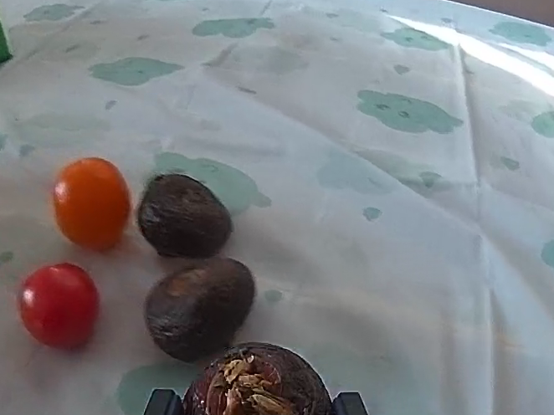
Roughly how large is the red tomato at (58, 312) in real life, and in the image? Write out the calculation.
True size ≈ 3.0 cm
Edges: (58, 263), (58, 347)
Apparent size = 347 − 263 = 84 px
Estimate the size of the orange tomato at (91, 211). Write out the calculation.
True size ≈ 3.8 cm
Edges: (91, 157), (91, 248)
Apparent size = 248 − 157 = 91 px
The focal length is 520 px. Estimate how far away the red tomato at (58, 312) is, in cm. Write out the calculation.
Depth = focal length × true size ÷ apparent size = 520 × 3.0 ÷ 84 = 18.6 cm
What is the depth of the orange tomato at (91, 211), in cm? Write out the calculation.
Depth = focal length × true size ÷ apparent size = 520 × 3.8 ÷ 91 = 21.7 cm
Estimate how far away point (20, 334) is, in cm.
18.9
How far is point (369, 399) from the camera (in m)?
0.170
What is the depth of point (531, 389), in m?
0.168
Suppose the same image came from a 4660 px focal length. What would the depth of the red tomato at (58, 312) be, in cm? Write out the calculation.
Depth = focal length × true size ÷ apparent size = 4660 × 3.0 ÷ 84 = 166.4 cm
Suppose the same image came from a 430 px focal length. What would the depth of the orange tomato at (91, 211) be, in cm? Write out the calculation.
Depth = focal length × true size ÷ apparent size = 430 × 3.8 ÷ 91 = 18.0 cm
